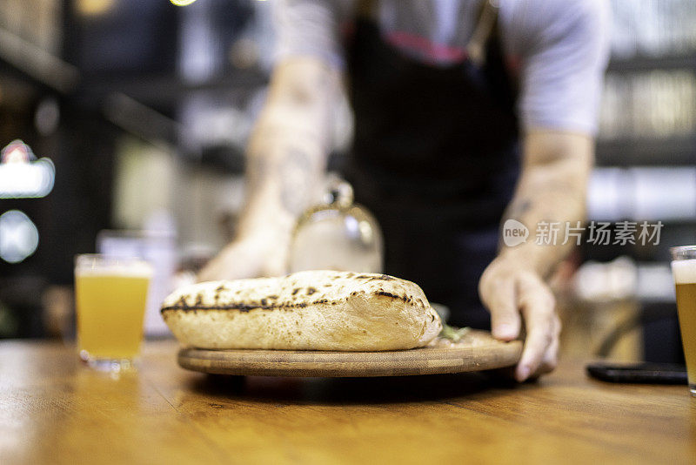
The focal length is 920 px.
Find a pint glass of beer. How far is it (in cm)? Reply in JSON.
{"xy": [110, 308], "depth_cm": 105.3}
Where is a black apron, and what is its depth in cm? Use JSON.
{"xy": [434, 165], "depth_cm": 161.1}
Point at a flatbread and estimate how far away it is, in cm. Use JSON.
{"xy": [303, 313], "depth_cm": 82.9}
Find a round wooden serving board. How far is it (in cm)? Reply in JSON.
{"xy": [358, 361], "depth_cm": 80.1}
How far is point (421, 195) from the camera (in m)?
1.62
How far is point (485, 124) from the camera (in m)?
1.57
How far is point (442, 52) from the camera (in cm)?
150.9
